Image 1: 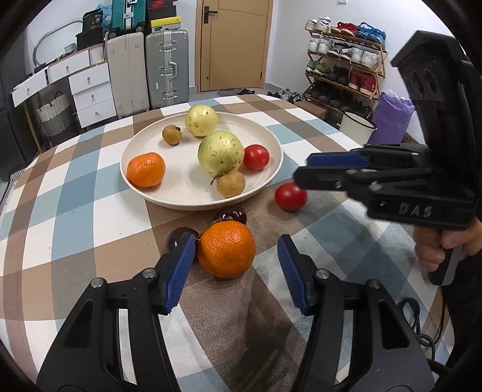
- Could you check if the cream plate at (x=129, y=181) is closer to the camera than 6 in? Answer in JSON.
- {"result": false}
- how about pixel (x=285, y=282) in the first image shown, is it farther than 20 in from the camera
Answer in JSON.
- {"result": false}
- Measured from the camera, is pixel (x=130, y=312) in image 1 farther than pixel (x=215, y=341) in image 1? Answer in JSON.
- {"result": false}
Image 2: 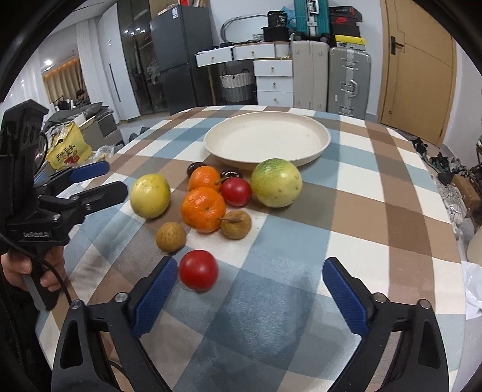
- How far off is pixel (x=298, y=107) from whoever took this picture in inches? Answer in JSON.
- {"result_in": 67.8}
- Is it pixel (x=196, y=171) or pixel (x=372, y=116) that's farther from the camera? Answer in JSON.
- {"result": "pixel (x=372, y=116)"}
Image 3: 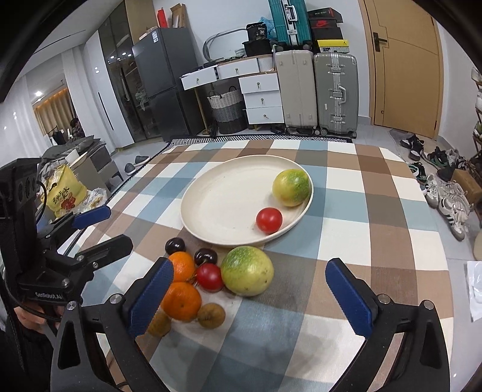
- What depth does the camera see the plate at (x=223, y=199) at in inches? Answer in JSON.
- {"result_in": 13.9}
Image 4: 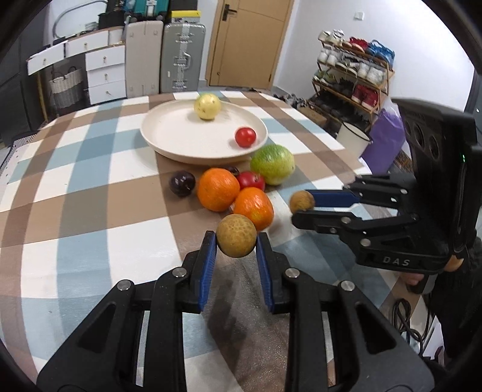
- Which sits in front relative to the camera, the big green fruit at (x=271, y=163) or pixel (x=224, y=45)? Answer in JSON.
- {"result": "big green fruit at (x=271, y=163)"}
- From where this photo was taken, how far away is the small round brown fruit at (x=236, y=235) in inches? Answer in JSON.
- {"result_in": 4.3}
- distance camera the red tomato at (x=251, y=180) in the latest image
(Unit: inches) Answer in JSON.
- {"result_in": 9.7}
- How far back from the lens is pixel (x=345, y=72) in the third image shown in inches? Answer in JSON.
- {"result_in": 44.4}
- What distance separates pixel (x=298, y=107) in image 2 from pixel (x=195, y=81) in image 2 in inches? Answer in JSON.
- {"result_in": 51.8}
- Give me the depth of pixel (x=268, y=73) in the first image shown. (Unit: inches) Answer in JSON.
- {"result_in": 103.7}
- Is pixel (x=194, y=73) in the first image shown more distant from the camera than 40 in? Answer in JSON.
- {"result": true}
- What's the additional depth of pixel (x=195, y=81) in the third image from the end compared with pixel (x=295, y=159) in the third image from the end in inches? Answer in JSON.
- {"result_in": 62.9}
